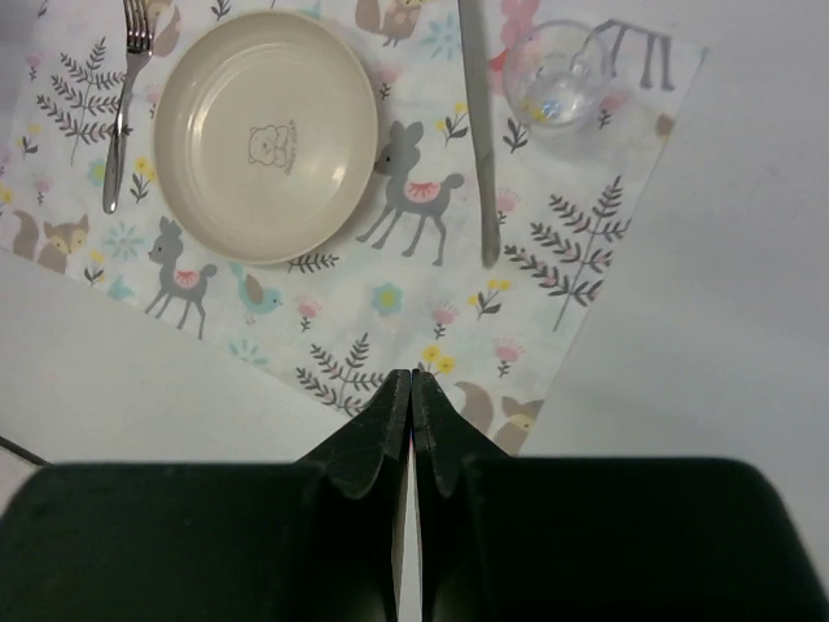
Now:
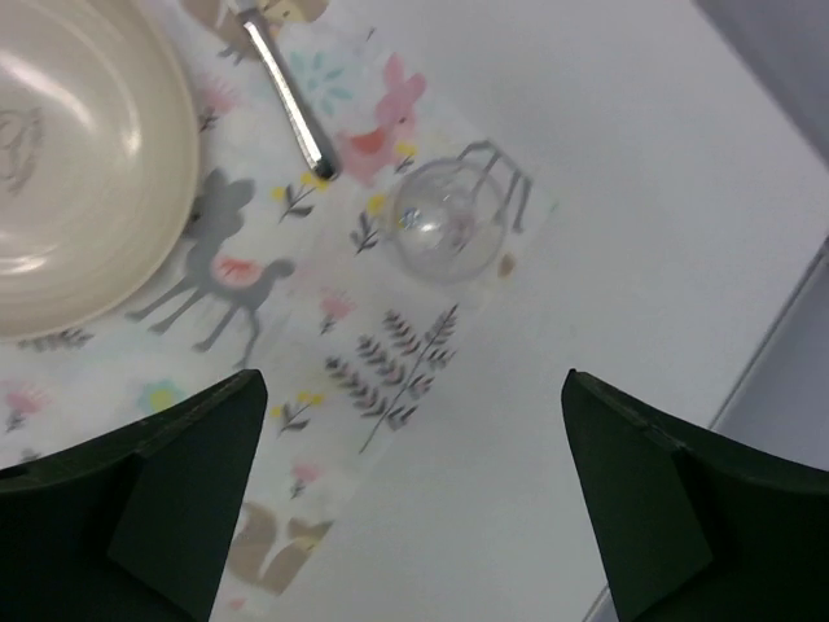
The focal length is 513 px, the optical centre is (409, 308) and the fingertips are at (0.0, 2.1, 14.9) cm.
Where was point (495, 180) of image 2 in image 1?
[630, 50]
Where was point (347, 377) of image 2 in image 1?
[526, 260]
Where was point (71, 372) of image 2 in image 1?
[331, 286]
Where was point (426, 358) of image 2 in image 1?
[600, 232]
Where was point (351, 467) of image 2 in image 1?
[549, 344]
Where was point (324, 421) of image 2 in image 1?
[515, 303]
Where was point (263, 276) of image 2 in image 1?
[442, 190]
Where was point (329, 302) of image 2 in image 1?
[497, 200]
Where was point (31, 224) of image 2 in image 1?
[296, 190]
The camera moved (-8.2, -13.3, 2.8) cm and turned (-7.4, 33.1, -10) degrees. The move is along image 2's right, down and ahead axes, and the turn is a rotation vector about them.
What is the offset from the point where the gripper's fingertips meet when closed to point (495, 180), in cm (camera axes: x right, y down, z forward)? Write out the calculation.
Match in image 1: (630, 50)
Lens distortion: small
Without the rotation = (630, 50) rotated by (7.4, -33.1, 10) degrees = (371, 7)
Shift in y = 7 - 180 = -173 px
Pixels from centre = 7 - 308 = -301 px
Depth = (focal length × move down - pixels from centre × move ahead) / shift = (513 × (-13.3) - (-301) × 2.8) / (-173) = (-6822.9 - (-842.8)) / (-173) = -5980.1 / (-173) = 34.6 cm
Right of the camera = (x - centre x) × depth / focal length = (495 - 409) × 34.6 / 513 = 5.8 cm
Down from the camera = (y - centre y) × depth / focal length = (180 - 308) × 34.6 / 513 = -8.6 cm
Offset = (right, down, depth) - fingertips = (5.8, -8.6, 34.6) - (0.0, 2.1, 14.9) = (5.8, -10.7, 19.7) cm
Would closing now pinch that exact spot? no
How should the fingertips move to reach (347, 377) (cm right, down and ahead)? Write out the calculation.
Match in image 1: (526, 260)
Lens distortion: small
Without the rotation = (526, 260) rotated by (7.4, -33.1, 10) degrees = (234, 183)
Shift in y = 183 - 377 = -194 px
Pixels from centre = 183 - 308 = -125 px
Depth = (focal length × move down - pixels from centre × move ahead) / shift = (513 × (-13.3) - (-125) × 2.8) / (-194) = (-6822.9 - (-350)) / (-194) = -6472.9 / (-194) = 33.4 cm
Right of the camera = (x - centre x) × depth / focal length = (347 - 409) × 33.4 / 513 = -4.0 cm
Down from the camera = (y - centre y) × depth / focal length = (377 - 308) × 33.4 / 513 = 4.5 cm
Offset = (right, down, depth) - fingertips = (-4.0, 4.5, 33.4) - (0.0, 2.1, 14.9) = (-4.0, 2.4, 18.5) cm
Would closing now pinch that exact spot? no
